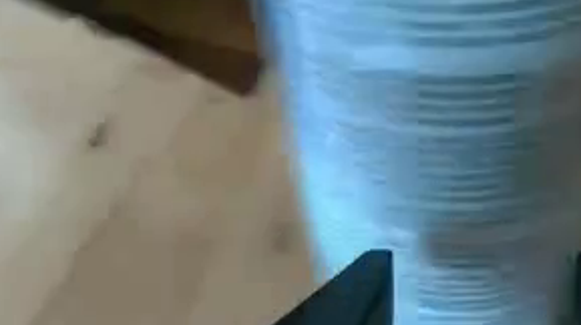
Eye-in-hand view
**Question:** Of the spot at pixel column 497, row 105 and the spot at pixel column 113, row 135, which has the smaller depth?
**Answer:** spot at pixel column 497, row 105

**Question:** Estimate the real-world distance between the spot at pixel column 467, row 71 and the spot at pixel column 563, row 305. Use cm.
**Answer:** 7.3

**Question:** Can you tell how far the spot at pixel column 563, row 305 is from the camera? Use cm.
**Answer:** 13.6

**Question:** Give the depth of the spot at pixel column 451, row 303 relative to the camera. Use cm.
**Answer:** 12.3

